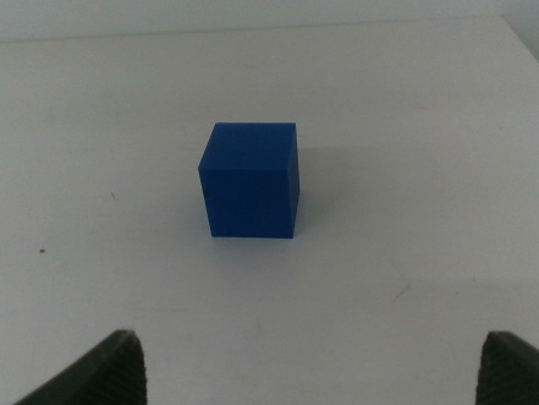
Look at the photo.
forward gap from the fingertips along the tool axis to the blue cube at <248, 180>:
20 cm
the blue cube at <248, 180> left-right relation to gripper:
Left
